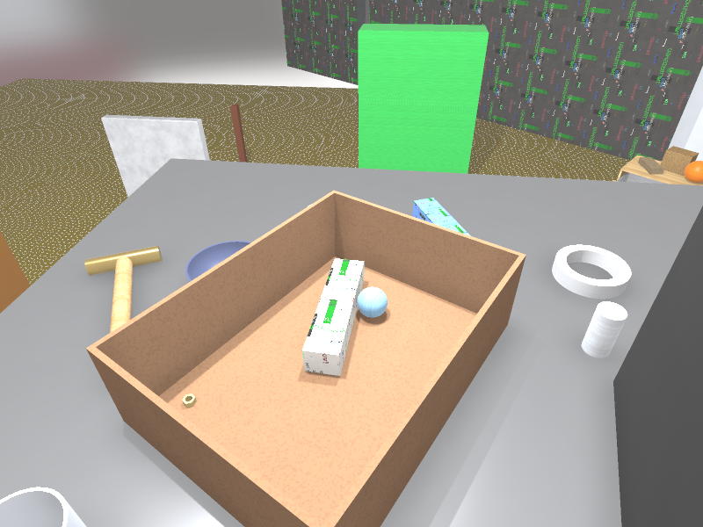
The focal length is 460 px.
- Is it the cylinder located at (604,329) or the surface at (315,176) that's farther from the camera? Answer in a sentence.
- Of the cylinder located at (604,329) and the surface at (315,176), the more remote from the camera is the surface at (315,176).
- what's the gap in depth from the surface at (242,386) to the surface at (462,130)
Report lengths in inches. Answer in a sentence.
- The front-to-back separation from the surface at (242,386) back to the surface at (462,130) is 83.1 inches.
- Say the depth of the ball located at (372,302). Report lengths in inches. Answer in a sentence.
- The scene depth at the ball located at (372,302) is 24.5 inches.
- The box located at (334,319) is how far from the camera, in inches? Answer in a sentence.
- From where the picture was taken, the box located at (334,319) is about 23.3 inches away.
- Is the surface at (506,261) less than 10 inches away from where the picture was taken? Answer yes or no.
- no
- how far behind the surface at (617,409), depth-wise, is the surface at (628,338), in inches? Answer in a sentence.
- The surface at (628,338) is farther from the camera than the surface at (617,409) by 3.8 inches.
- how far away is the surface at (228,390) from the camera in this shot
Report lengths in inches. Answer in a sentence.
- In camera coordinates, the surface at (228,390) has a depth of 21.7 inches.
